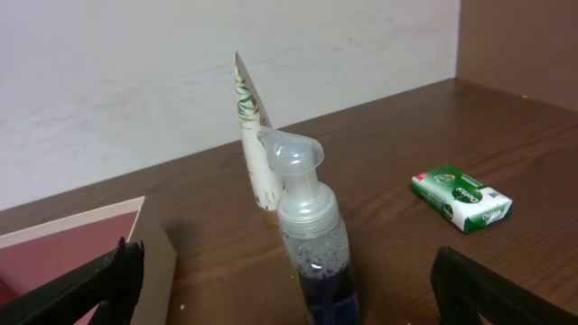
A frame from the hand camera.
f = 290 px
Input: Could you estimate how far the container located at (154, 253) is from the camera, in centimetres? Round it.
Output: 30
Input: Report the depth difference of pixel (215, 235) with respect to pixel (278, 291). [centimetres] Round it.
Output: 9
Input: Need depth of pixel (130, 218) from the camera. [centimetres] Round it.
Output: 32
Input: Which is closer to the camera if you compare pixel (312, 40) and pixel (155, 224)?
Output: pixel (155, 224)
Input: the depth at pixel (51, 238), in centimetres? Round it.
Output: 31
